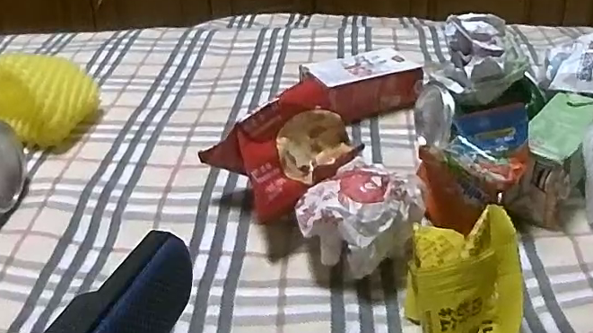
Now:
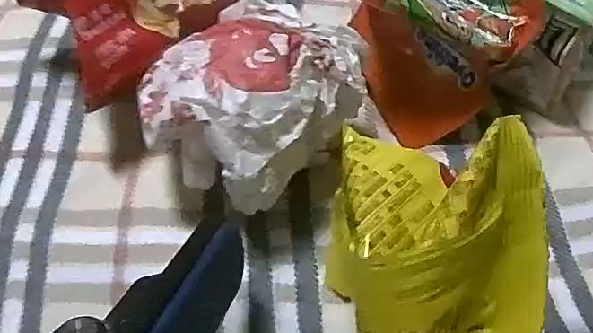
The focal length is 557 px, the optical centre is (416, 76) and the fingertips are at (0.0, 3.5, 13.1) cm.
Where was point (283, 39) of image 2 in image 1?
[378, 179]
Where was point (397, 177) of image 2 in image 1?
[441, 242]
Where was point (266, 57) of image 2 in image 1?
[371, 187]
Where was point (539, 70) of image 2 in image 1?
[535, 197]
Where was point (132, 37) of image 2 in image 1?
[284, 183]
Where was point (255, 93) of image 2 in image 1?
[366, 204]
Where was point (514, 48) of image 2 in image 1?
[514, 183]
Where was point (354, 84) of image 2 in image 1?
[418, 204]
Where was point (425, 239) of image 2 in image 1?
[451, 260]
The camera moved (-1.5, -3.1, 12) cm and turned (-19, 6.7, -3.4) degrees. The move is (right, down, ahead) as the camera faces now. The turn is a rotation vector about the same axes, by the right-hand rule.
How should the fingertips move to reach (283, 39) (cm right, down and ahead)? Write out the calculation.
Same point in image 1: (378, 179)
Lens distortion: small
Corrected for the turn = (378, 179) rotated by (19, -6.7, 3.4) degrees = (311, -12)
Shift in y = -12 - 39 = -51 px
Pixels from centre = -12 - 76 = -88 px
Depth = (focal length * move down - pixels from centre * move ahead) / shift = (557 * (-3.1) - (-88) * 12) / (-51) = (-1726.7 - (-1056)) / (-51) = -670.7 / (-51) = 13.2 cm
Right of the camera = (x - centre x) * depth / focal length = (283 - 416) * 13.2 / 557 = -3.2 cm
Down from the camera = (y - centre y) * depth / focal length = (39 - 76) * 13.2 / 557 = -0.9 cm
Offset = (right, down, depth) - fingertips = (-3.2, -0.9, 13.2) - (0.0, 3.5, 13.1) = (-3.2, -4.4, 0.1) cm
Between the fingers? no
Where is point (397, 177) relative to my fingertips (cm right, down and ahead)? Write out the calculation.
Same point in image 1: (441, 242)
Lens distortion: small
Corrected for the turn = (441, 242) rotated by (19, -6.7, 3.4) degrees = (371, 52)
Shift in y = 52 - 177 = -125 px
Pixels from centre = 52 - 76 = -24 px
Depth = (focal length * move down - pixels from centre * move ahead) / shift = (557 * (-3.1) - (-24) * 12) / (-125) = (-1726.7 - (-288)) / (-125) = -1438.7 / (-125) = 11.5 cm
Right of the camera = (x - centre x) * depth / focal length = (397 - 416) * 11.5 / 557 = -0.4 cm
Down from the camera = (y - centre y) * depth / focal length = (177 - 76) * 11.5 / 557 = 2.1 cm
Offset = (right, down, depth) - fingertips = (-0.4, 2.1, 11.5) - (0.0, 3.5, 13.1) = (-0.4, -1.4, -1.6) cm
Between the fingers? maybe
